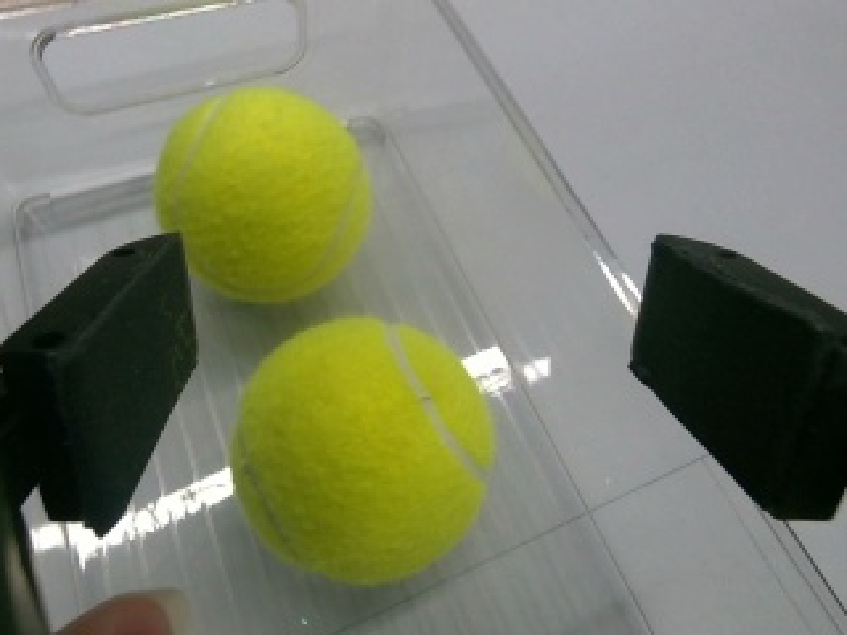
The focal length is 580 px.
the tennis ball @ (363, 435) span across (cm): 6.0
